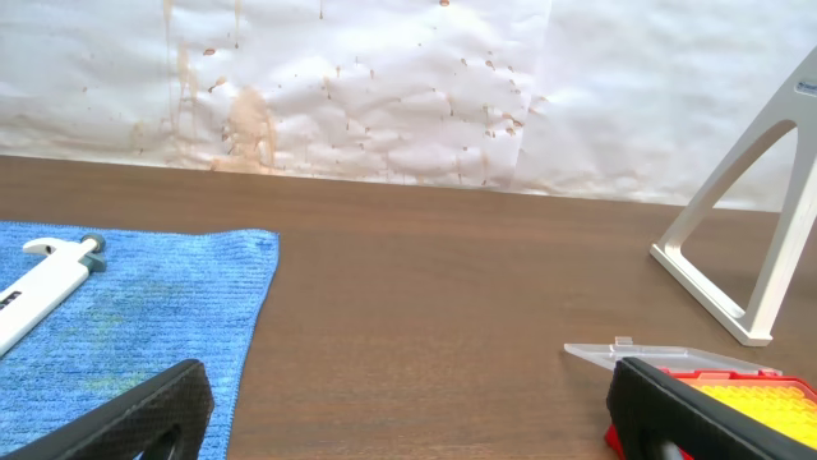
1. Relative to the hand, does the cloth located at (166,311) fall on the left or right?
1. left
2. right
1
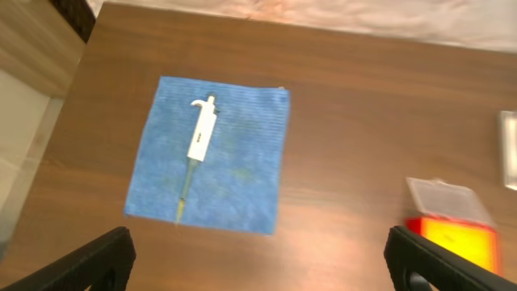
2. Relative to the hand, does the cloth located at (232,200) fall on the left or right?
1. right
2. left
2
